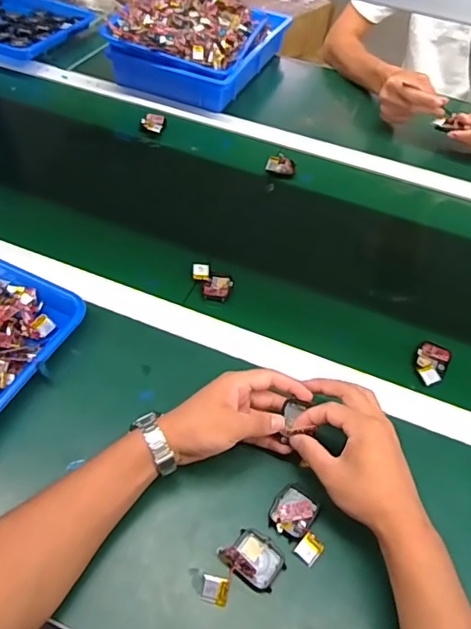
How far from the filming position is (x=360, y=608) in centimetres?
41.2

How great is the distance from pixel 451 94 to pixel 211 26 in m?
0.502

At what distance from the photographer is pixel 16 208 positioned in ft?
2.359

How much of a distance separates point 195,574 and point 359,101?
857 mm

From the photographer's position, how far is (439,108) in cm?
81.4

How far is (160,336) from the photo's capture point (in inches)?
22.73

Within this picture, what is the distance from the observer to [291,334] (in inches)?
24.56

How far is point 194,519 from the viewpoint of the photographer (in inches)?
17.80

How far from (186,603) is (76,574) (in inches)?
3.71

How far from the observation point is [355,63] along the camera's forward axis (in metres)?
0.934

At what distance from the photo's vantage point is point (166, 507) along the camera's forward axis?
1.489 feet

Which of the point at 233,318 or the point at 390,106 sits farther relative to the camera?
the point at 390,106

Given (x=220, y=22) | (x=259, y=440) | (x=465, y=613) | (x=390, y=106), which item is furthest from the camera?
(x=220, y=22)

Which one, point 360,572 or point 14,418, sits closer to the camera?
point 360,572

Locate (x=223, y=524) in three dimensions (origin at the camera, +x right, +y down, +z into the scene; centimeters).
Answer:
(-1.1, 19.1, 45.2)

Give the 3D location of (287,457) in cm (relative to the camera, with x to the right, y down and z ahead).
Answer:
(5.1, 14.1, 49.2)

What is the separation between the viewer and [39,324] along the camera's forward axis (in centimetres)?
55.3

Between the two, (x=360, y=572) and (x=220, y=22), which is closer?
(x=360, y=572)

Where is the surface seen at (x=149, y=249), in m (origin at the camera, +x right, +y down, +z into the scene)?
(-0.140, -0.106, 0.813)

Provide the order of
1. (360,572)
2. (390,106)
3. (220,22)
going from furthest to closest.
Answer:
(220,22), (390,106), (360,572)

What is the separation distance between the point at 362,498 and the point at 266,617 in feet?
0.413

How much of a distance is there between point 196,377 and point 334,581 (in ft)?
0.810

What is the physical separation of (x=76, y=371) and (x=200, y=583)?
0.242m
